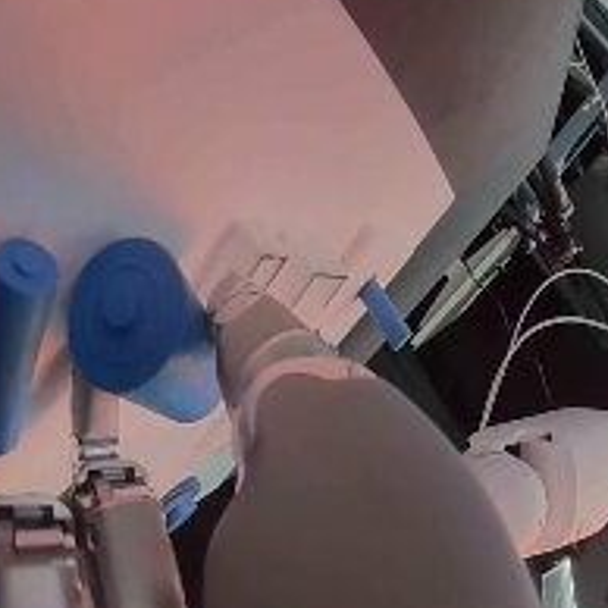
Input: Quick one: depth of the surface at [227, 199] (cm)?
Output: Around 13.4 centimetres.
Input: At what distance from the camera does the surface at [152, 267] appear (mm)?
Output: I'd estimate 101 millimetres.
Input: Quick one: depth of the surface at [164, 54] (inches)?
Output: 3.4 inches from the camera.
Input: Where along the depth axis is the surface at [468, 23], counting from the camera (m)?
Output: 0.190 metres, roughly.
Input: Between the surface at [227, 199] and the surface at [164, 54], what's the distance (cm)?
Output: Roughly 5.2 centimetres in a straight line.
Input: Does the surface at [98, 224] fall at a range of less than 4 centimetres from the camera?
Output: No
